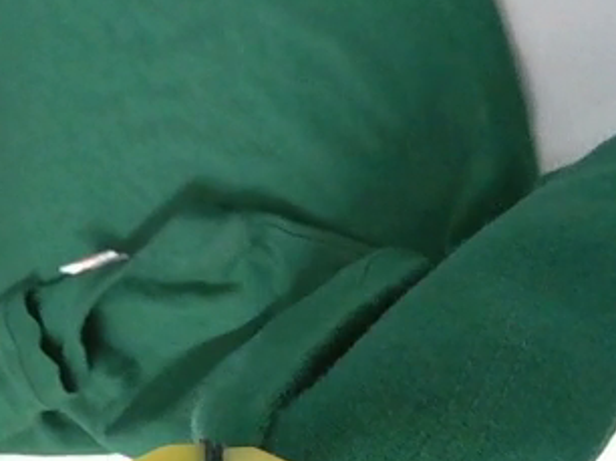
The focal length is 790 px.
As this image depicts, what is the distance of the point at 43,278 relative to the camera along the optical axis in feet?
1.485

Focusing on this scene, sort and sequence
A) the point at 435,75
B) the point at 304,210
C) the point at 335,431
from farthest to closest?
the point at 304,210 → the point at 435,75 → the point at 335,431

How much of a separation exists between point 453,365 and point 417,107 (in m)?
0.167

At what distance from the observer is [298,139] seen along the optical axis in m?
0.321

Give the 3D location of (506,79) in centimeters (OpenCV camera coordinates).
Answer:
(6.5, -5.0, 27.0)

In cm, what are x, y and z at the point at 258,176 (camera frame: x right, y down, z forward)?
(-2.1, -2.3, 33.9)

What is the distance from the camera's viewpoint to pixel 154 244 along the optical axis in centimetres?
36.4

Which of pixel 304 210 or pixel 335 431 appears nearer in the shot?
pixel 335 431

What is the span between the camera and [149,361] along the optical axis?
404mm

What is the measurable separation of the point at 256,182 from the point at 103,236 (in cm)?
11.2

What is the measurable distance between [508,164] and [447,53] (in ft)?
0.141

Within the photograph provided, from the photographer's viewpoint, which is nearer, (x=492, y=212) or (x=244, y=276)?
(x=492, y=212)

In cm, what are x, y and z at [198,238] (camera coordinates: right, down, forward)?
(-5.0, 0.4, 35.7)

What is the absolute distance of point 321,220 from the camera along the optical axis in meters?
0.326

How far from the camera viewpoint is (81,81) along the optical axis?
1.256 feet

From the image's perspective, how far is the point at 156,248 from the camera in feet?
1.202

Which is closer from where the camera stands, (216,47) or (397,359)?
(397,359)

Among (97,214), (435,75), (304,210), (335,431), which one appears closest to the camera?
(335,431)

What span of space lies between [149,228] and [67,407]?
132mm

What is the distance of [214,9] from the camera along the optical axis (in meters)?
0.326

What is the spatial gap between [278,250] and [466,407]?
0.210 metres

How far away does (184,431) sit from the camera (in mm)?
387
